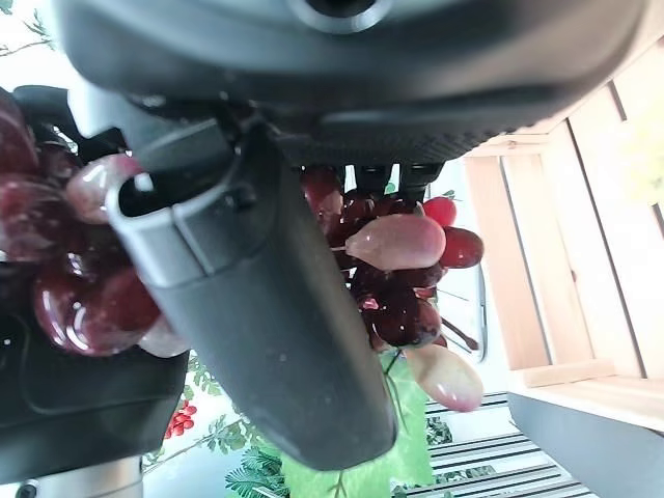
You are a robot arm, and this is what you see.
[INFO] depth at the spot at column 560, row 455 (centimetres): 49.6
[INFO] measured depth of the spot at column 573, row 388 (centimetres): 35.5
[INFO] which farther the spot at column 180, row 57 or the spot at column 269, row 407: spot at column 269, row 407
